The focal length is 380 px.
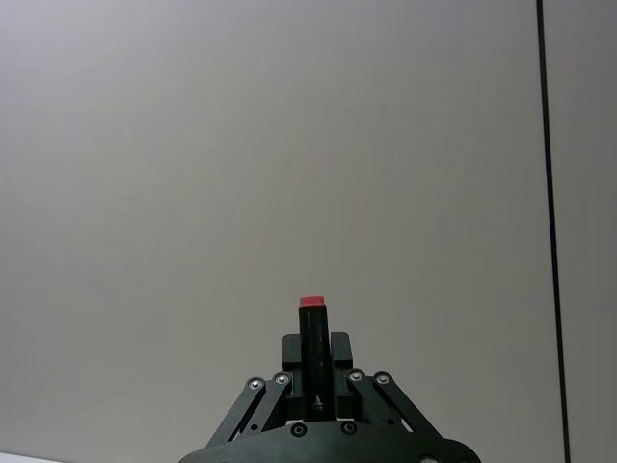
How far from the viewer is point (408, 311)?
40.9 cm

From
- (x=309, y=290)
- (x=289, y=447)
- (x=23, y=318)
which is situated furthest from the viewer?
(x=23, y=318)

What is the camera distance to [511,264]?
1.211 ft

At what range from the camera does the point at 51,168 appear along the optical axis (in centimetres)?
54.5

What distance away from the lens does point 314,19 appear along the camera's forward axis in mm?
400

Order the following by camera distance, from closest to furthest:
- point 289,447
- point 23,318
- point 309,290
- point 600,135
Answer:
point 289,447
point 600,135
point 309,290
point 23,318

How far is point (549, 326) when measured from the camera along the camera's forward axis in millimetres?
364

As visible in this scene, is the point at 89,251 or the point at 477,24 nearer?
the point at 477,24

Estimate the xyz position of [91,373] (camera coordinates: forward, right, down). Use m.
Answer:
(0.577, -0.337, 0.219)

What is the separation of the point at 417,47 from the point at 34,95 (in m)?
0.53

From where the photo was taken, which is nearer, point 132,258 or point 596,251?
point 596,251

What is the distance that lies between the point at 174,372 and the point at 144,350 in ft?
0.19

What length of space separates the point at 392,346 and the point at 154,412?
1.209ft

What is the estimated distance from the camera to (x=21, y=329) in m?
0.61

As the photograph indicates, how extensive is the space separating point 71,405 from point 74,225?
291 mm

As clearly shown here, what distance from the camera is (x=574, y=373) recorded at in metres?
0.36

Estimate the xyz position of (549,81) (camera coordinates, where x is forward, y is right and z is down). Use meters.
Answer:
(0.343, 0.218, -0.137)

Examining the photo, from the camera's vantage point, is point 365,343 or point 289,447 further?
point 365,343

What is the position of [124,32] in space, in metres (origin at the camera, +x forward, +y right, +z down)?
(0.472, -0.234, -0.251)

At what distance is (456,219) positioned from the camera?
1.253 ft

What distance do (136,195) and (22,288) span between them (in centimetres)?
28.6

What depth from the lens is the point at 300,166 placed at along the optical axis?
43.1 cm

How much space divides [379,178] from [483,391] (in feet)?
0.81
